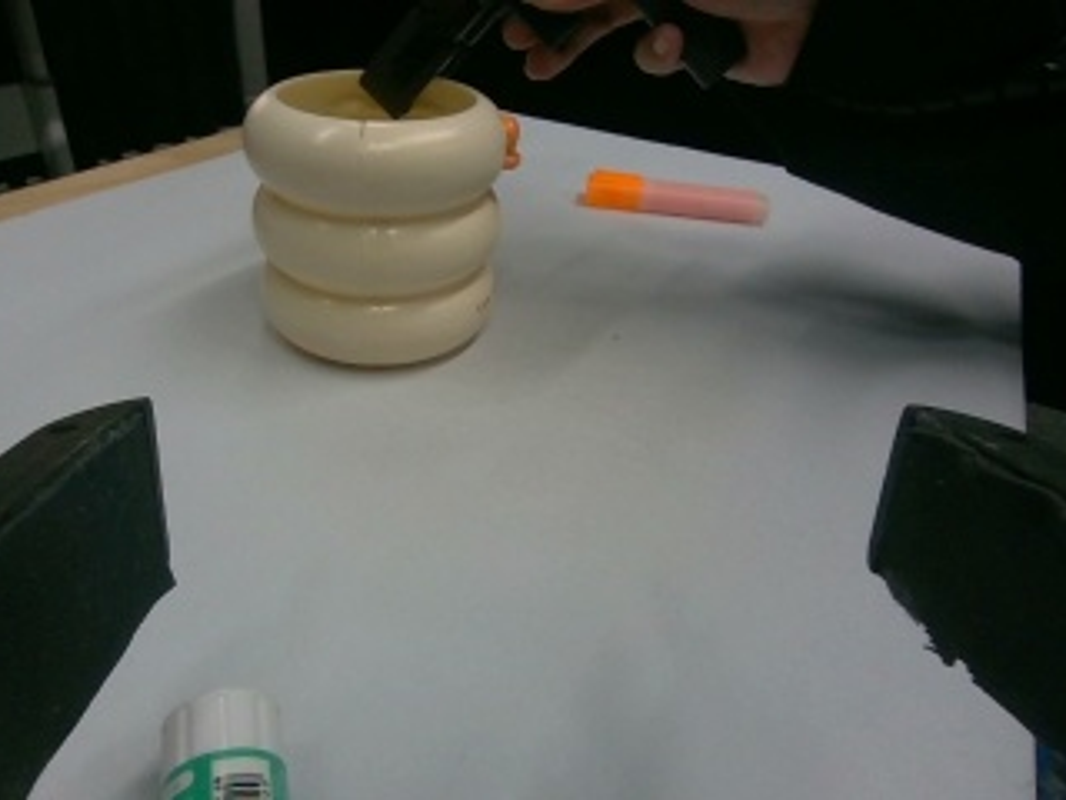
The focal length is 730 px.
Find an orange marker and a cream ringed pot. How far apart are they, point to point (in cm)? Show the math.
Orange marker: pixel (617, 191), depth ≈ 46.4 cm
Cream ringed pot: pixel (374, 201), depth ≈ 25.7 cm
Offset across the image ≈ 14.9 cm
Depth offset = 46.4 - 25.7 = 20.7 cm
Distance = √(offset across the image² + depth offset²) = √(14.9² + 20.7²) = 25.5 cm
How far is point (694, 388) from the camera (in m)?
0.302
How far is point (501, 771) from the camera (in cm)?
16.6
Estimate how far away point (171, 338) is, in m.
0.315
